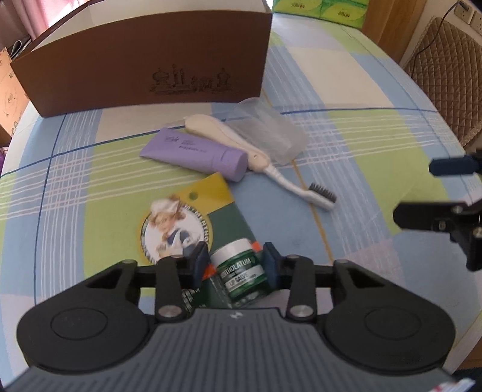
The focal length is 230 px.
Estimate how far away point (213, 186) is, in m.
0.183
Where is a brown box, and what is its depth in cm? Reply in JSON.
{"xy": [144, 63], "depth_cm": 19.6}
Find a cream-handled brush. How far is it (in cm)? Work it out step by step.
Position in the image: (262, 162)
Opposite edges: (254, 171), (264, 153)
Size in the image = √((264 - 254)² + (171 - 153)²) = 21 px
Actual size ≈ 2.0 cm
Distance = focal length × actual size / size in the image = 230 × 2.0 / 21 = 21.9 cm
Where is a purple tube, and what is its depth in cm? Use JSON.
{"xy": [196, 152], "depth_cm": 19.6}
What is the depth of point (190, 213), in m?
0.174
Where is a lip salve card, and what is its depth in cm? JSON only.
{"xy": [192, 217], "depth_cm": 17.2}
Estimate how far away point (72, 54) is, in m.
0.164
